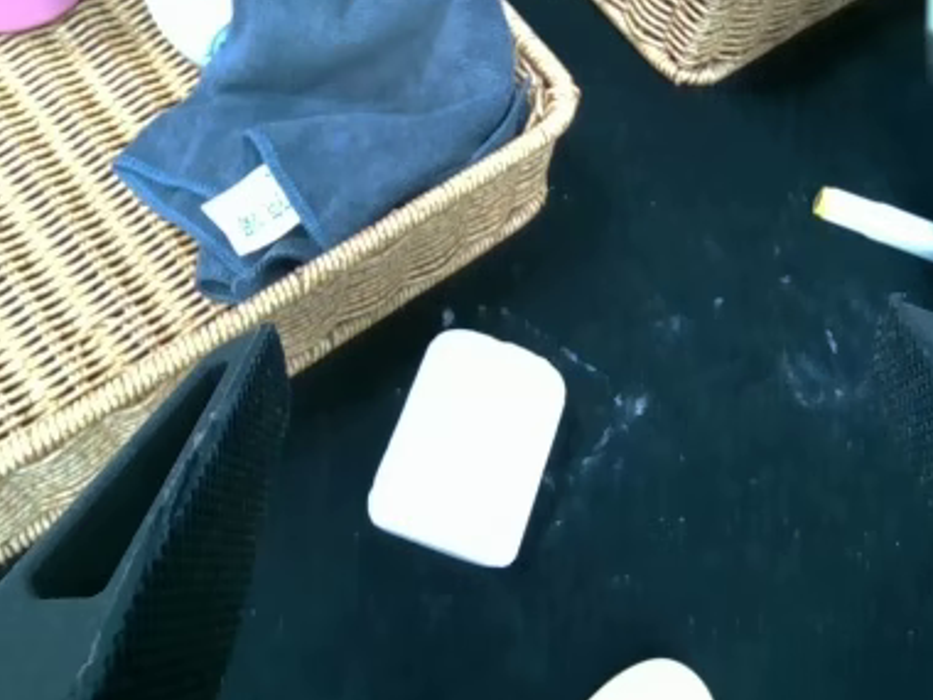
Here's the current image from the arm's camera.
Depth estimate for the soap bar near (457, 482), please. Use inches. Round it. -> Estimated at 12in.
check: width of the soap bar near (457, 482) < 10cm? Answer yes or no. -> yes
